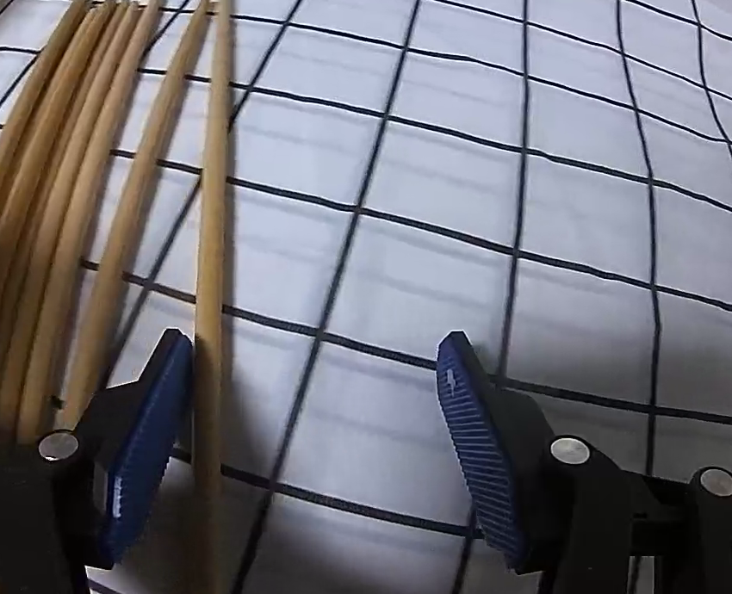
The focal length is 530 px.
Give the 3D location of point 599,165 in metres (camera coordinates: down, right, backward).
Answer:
(-0.042, 0.080, -0.164)

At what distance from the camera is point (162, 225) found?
0.461ft

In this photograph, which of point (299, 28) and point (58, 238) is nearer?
point (58, 238)

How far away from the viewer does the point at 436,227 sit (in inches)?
5.87

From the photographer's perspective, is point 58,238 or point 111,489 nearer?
point 111,489

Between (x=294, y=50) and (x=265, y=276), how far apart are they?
3.66 inches

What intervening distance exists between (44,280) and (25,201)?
2.9 cm

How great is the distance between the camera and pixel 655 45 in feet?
0.658

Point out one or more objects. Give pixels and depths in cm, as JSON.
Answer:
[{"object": "white checked cloth", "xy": [527, 154], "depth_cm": 16.4}]

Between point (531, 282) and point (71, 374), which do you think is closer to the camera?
point (71, 374)

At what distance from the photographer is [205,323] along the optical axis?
0.127 m

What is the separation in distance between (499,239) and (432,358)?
0.042 metres

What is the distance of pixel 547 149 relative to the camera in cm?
16.6

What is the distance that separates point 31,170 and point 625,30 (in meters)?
0.250

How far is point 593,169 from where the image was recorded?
163 millimetres

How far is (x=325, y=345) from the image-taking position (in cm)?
13.1

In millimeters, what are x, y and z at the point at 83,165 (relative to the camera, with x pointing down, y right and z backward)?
(-39, -87, -143)

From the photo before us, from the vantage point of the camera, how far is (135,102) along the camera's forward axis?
0.160 meters
